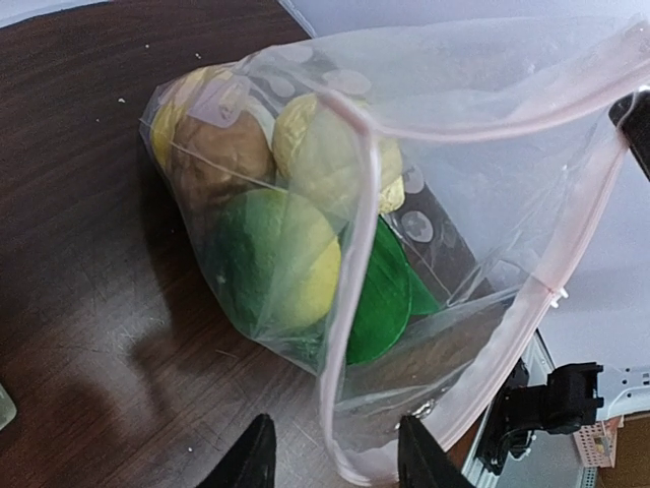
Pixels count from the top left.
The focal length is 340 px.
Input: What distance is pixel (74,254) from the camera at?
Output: Maybe 0.191 m.
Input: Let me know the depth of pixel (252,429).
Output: I'd say 0.082 m.
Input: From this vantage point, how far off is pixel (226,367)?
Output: I'd say 0.236 m.
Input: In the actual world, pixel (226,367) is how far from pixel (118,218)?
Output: About 0.138 m.
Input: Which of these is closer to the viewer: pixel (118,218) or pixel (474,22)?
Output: Pixel (118,218) is nearer the lens.
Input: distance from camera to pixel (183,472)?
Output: That's 0.188 m.
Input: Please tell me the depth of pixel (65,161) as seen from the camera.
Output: I'd estimate 0.202 m.
